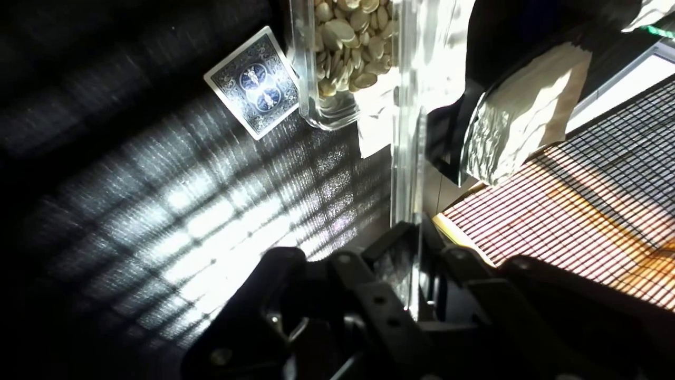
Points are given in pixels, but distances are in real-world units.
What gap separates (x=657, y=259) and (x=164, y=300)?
1662 millimetres

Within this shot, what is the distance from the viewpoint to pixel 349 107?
0.320 metres

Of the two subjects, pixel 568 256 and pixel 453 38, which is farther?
pixel 568 256

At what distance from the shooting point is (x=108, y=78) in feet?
0.816

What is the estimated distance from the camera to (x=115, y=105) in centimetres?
26.1

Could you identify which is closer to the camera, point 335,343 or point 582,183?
point 335,343

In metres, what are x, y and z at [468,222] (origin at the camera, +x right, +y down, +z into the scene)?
(0.518, 0.120, 1.564)

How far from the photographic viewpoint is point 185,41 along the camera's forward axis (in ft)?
0.862

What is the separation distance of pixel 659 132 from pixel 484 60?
160.1cm

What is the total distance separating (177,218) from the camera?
1.190 feet

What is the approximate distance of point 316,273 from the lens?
11.5 centimetres

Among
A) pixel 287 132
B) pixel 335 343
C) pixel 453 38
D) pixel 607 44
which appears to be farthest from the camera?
pixel 607 44

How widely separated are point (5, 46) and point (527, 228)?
1.623 m

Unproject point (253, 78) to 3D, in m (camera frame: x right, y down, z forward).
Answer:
(-0.070, -0.092, 0.314)

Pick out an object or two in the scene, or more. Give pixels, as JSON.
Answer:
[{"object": "lid", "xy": [407, 174]}]

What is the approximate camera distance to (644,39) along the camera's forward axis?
0.954 m

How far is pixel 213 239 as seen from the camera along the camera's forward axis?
0.415m

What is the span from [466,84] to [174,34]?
380 mm
